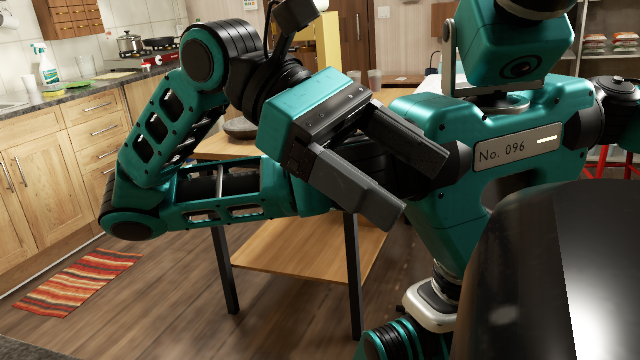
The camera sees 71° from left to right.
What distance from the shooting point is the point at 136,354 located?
1875mm

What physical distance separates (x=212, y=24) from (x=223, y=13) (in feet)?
13.416

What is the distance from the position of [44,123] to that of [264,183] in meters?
2.372

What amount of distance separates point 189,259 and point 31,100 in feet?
4.039

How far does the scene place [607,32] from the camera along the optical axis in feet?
10.171

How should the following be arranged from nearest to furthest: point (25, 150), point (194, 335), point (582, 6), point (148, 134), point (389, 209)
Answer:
point (389, 209) → point (148, 134) → point (194, 335) → point (25, 150) → point (582, 6)

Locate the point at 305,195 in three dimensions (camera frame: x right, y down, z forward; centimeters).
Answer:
(-1.8, 1.9, 55.8)

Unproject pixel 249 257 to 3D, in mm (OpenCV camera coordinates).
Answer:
(-317, 349, 2024)

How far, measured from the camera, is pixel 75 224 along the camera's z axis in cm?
264.9

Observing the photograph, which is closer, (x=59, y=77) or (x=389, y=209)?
(x=389, y=209)

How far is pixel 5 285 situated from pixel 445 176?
2601 millimetres

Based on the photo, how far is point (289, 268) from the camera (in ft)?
6.282

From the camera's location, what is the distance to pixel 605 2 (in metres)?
3.039

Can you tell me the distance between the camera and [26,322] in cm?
213.8

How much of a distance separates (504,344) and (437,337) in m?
0.691

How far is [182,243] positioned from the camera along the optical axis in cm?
270.8

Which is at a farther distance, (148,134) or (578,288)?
(148,134)

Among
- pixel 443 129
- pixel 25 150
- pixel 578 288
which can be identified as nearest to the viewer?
pixel 578 288

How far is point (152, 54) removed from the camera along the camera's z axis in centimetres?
338.2

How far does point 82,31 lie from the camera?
308.8 cm

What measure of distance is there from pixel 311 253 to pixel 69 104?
167.4 centimetres

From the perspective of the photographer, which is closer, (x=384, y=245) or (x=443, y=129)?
(x=443, y=129)

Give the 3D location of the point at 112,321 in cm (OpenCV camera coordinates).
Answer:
(-96.3, 65.7, 208.7)
